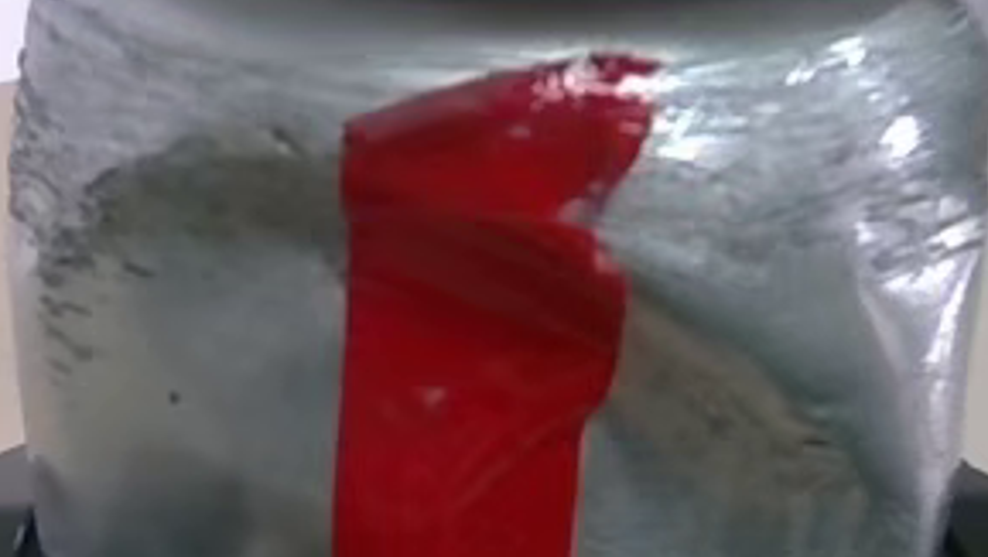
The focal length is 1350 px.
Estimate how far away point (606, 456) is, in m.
0.058
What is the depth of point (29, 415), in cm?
7.1
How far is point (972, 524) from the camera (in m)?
0.073
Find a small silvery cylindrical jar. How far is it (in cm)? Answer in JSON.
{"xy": [511, 87], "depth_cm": 5.6}
